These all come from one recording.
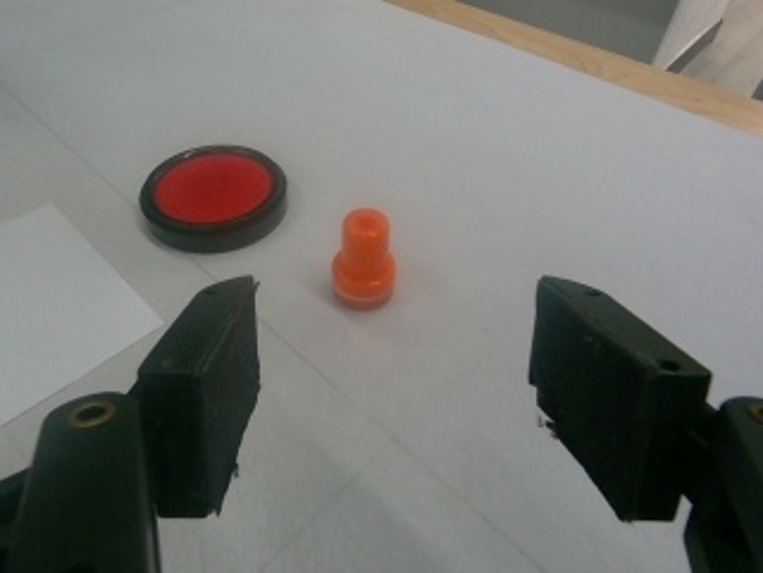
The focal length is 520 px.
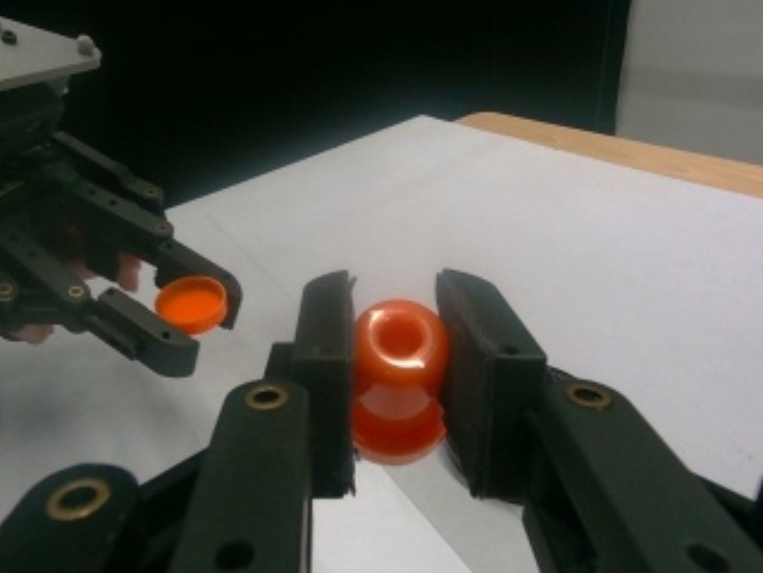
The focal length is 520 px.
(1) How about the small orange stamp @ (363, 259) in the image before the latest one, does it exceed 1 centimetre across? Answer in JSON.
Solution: {"value": true}
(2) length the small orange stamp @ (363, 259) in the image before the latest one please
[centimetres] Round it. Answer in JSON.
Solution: {"value_cm": 4}
